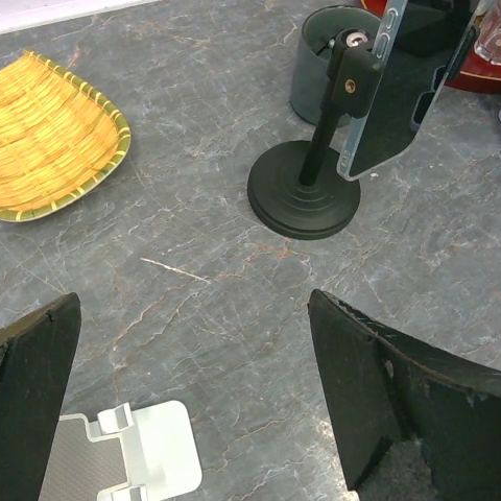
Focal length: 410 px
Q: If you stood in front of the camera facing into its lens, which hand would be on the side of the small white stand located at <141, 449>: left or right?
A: Right.
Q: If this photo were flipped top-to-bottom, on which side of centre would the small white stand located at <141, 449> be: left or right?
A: Left.
